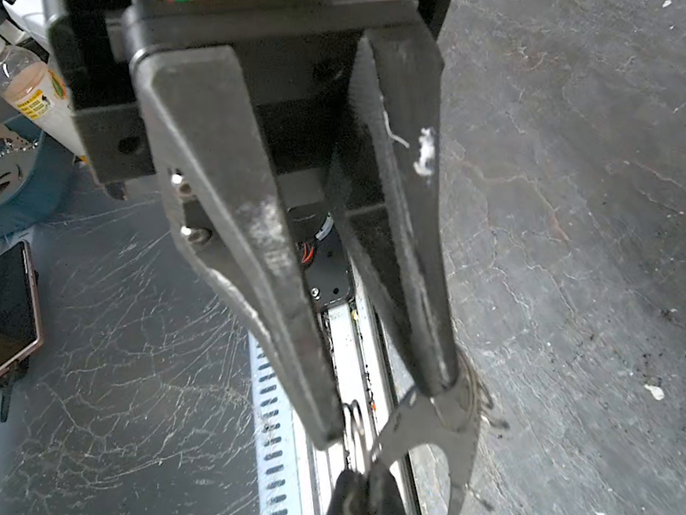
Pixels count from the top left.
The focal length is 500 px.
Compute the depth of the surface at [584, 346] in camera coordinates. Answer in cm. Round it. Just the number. 39
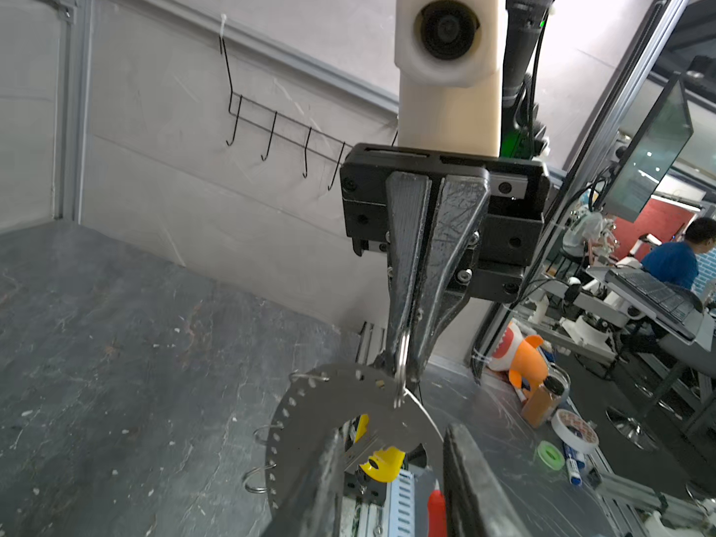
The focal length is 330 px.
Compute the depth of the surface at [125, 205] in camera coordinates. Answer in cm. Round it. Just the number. 84
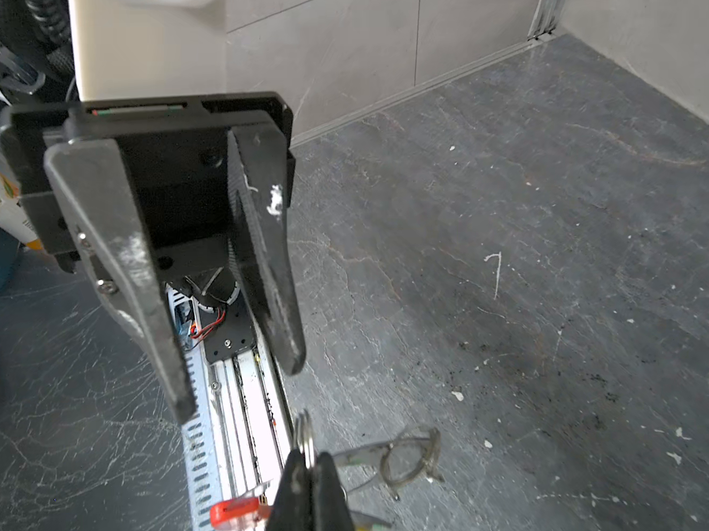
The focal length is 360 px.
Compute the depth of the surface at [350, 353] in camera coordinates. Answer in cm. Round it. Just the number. 46
